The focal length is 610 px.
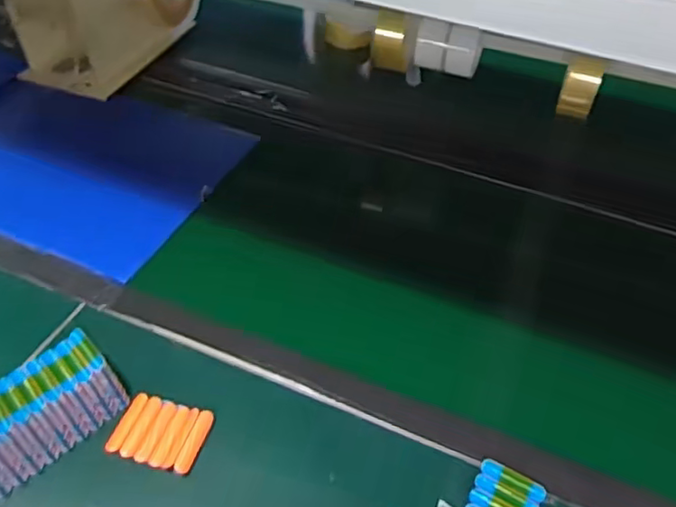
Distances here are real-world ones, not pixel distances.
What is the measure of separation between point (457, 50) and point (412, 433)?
534 mm

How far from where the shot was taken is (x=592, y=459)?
790 mm

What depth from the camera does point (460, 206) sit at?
3.414 ft

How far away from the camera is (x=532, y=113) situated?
2.704ft

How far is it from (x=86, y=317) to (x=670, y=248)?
699 mm

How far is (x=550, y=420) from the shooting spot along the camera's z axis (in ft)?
2.647

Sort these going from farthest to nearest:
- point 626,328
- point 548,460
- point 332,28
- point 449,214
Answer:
1. point 332,28
2. point 449,214
3. point 626,328
4. point 548,460

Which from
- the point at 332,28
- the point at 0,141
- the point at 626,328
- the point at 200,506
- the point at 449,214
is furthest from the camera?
the point at 332,28

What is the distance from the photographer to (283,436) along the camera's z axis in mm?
600

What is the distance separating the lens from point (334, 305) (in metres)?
0.810

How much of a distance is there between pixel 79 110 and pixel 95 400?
55.0 centimetres

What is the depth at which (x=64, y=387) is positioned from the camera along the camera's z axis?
0.594 meters

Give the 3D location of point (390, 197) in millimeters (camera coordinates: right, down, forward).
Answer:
(89, -96, 1023)

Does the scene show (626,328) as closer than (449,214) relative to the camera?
Yes

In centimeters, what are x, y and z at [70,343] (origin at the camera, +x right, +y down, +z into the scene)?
(-27.1, 9.1, 62.9)

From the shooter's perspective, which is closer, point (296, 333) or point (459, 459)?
point (459, 459)

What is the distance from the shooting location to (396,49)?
2.818 ft

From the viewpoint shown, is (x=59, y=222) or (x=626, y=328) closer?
(x=626, y=328)

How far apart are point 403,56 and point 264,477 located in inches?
23.35

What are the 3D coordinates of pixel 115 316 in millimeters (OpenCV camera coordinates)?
(-252, 71, 699)

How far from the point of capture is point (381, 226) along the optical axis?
103.5 centimetres

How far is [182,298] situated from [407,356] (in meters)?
0.310

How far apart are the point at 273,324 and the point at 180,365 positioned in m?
0.153
